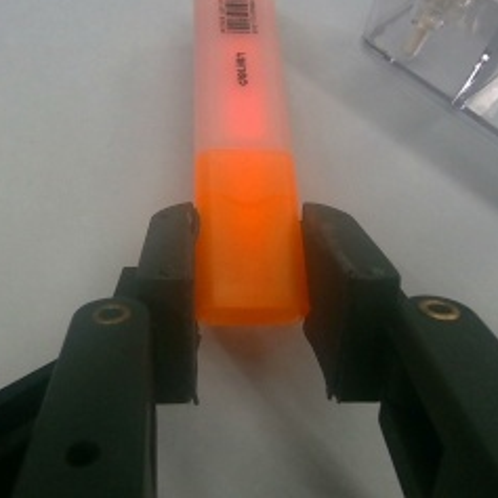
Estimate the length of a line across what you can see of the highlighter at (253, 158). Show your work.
Physical size ≈ 2.2 cm
Opposite edges: (195, 160), (292, 158)
Size in the image = √((292 − 195)² + (160 − 158)²) = 97 px
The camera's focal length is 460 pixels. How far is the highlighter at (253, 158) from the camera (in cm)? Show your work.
Depth = focal length × physical size / size in the image = 460 × 2.2 / 97 = 10.4 cm
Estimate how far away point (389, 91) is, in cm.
15.3
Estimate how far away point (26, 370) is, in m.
0.110
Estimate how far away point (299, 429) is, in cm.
10.4
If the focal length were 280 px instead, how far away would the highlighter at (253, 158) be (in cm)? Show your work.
Depth = focal length × physical size / size in the image = 280 × 2.2 / 97 = 6.4 cm
